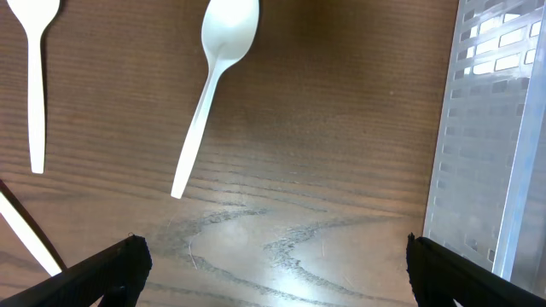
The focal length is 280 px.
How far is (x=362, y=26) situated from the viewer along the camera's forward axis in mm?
206

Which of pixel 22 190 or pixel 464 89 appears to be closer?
pixel 464 89

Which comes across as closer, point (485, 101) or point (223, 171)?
point (485, 101)

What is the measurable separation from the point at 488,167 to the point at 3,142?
0.333m

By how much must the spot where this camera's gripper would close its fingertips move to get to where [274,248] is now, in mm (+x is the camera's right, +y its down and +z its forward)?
(0, 43, 131)

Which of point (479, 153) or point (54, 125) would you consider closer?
point (479, 153)

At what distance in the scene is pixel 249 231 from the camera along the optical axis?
22.3 centimetres

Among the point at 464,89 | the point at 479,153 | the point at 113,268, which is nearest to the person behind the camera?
the point at 113,268

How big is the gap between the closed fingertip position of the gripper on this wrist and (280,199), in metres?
0.126

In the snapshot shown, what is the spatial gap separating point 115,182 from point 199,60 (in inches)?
4.48

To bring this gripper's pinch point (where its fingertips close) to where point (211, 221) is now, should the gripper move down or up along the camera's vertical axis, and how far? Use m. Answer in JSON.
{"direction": "down", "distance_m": 0.020}

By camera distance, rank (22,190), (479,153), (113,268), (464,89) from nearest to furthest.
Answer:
(113,268), (479,153), (464,89), (22,190)

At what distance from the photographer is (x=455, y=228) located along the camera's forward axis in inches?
7.37

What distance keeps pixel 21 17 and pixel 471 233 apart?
333 mm

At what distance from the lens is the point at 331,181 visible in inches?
8.68

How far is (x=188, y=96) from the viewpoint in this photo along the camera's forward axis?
0.208 m

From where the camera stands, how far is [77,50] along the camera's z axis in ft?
0.659

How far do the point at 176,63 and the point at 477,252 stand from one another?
23.3cm

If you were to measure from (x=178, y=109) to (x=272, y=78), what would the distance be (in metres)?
0.075

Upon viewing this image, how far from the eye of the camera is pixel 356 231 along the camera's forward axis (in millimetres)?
227

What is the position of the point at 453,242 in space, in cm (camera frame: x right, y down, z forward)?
(12.1, 6.0, 18.7)

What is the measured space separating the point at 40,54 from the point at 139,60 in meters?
0.070

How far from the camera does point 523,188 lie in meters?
0.140

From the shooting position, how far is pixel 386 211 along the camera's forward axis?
0.225 meters

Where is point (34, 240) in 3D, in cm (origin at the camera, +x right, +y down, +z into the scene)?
(-19.0, 6.9, 21.6)

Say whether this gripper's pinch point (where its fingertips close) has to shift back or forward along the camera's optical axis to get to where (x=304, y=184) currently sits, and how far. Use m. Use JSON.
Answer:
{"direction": "forward", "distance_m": 0.125}

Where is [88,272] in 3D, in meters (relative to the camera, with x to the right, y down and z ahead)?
(-0.046, 0.029, 0.068)
